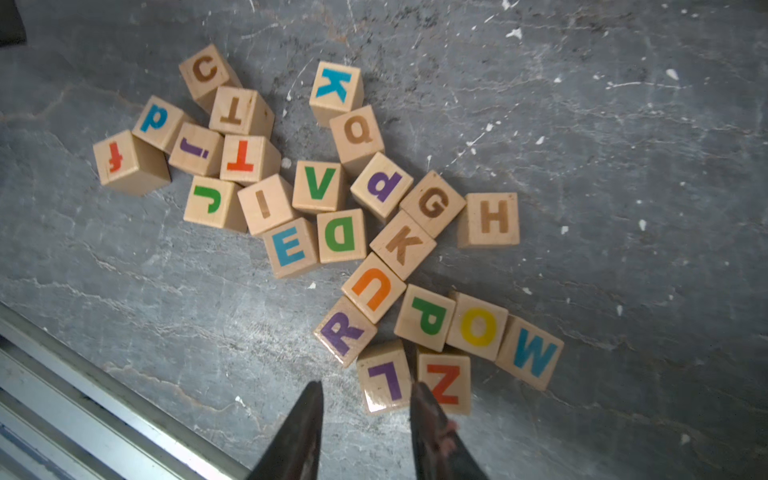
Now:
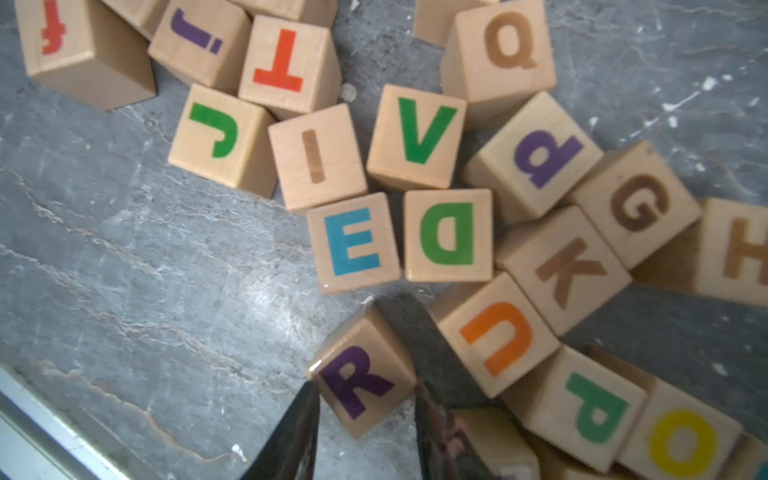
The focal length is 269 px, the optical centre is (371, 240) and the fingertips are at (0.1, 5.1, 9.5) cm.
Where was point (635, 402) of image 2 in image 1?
[450, 308]
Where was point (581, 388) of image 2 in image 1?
[420, 305]
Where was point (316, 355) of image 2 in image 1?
[284, 326]
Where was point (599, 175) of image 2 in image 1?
[411, 191]
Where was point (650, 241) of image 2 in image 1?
[442, 221]
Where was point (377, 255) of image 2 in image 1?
[302, 251]
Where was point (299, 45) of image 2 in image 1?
[250, 147]
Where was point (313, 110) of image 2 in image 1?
[260, 180]
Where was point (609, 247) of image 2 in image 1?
[421, 228]
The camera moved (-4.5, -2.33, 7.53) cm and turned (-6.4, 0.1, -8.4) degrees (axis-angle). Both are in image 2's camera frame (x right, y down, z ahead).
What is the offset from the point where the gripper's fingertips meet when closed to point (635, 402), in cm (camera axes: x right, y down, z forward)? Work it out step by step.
Same point in image 1: (450, 308)
Lens distortion: small
With the camera's turn undone = (450, 308) rotated by (6.4, -0.1, 8.4) degrees = (439, 287)
Disparity in x = 439 − 635 = -196 px
Pixels from centre = 439 − 371 = 68 px
Depth = (focal length × move right − pixels from centre × move ahead) ÷ disparity = (269 × (-4.5) − 68 × 7.53) ÷ (-196) = (-1210.5 − 512.04) ÷ (-196) = -1722.54 ÷ (-196) = 8.8 cm
Right of the camera ≈ 8.7 cm
Down from the camera ≈ 4.9 cm
From the fingertips = (right, down, depth) − fingertips = (8.7, 4.9, 8.8) − (0.1, 5.1, 9.5) = (8.6, -0.2, -0.7) cm
If I closed now, would that point be between the fingertips? no
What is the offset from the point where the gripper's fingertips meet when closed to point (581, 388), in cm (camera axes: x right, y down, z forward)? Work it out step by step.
Same point in image 1: (420, 305)
Lens distortion: small
With the camera's turn undone = (420, 305) rotated by (6.4, -0.1, 8.4) degrees = (411, 280)
Disparity in x = 411 − 581 = -170 px
Pixels from centre = 411 − 371 = 40 px
Depth = (focal length × move right − pixels from centre × move ahead) ÷ disparity = (269 × (-4.5) − 40 × 7.53) ÷ (-170) = (-1210.5 − 301.2) ÷ (-170) = -1511.7 ÷ (-170) = 8.9 cm
Right of the camera ≈ 7.0 cm
Down from the camera ≈ 4.6 cm
From the fingertips = (right, down, depth) − fingertips = (7.0, 4.6, 8.9) − (0.1, 5.1, 9.5) = (6.9, -0.5, -0.6) cm
If I closed now, would that point be between the fingertips? no
